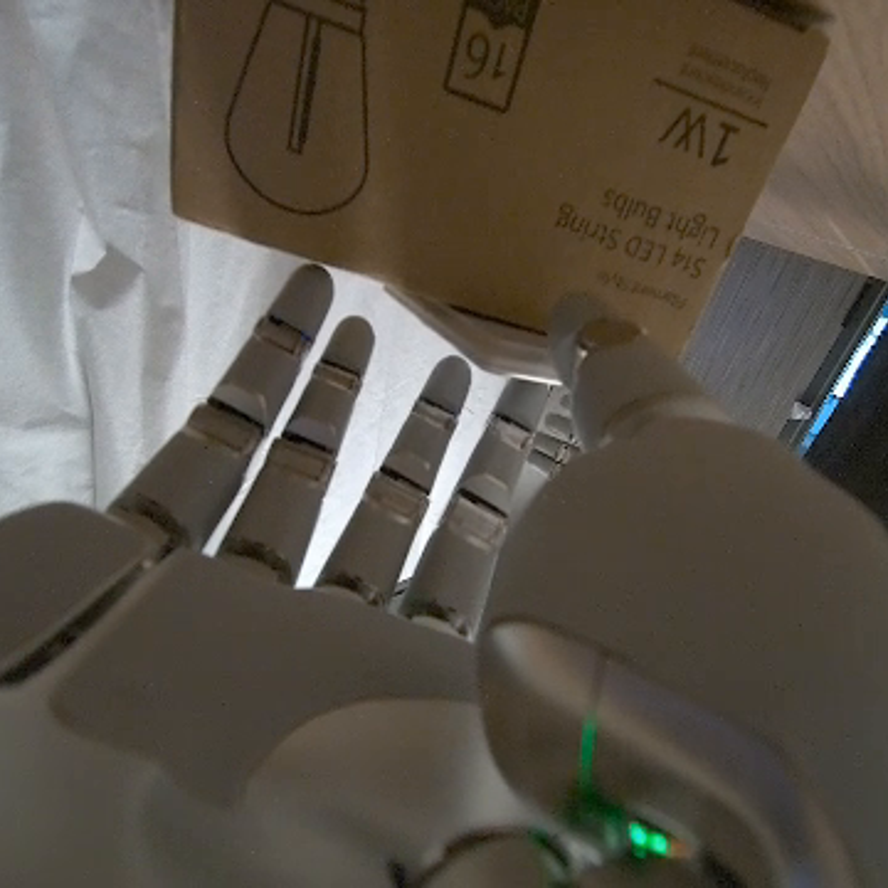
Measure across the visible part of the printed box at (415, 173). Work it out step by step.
True size ~ 15.2 cm
Endpoints: (176, 173), (768, 173)
Size in pixels = 768 - 176 = 592 px
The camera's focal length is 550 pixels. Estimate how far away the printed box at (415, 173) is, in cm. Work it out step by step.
Distance = focal length * true size / size in pixels = 550 * 15.2 / 592 = 14.1 cm
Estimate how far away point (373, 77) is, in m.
0.13
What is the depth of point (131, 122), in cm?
53.8
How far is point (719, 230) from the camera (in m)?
0.15
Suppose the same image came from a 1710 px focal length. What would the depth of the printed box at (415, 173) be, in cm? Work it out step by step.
Distance = focal length * true size / size in pixels = 1710 * 15.2 / 592 = 43.9 cm
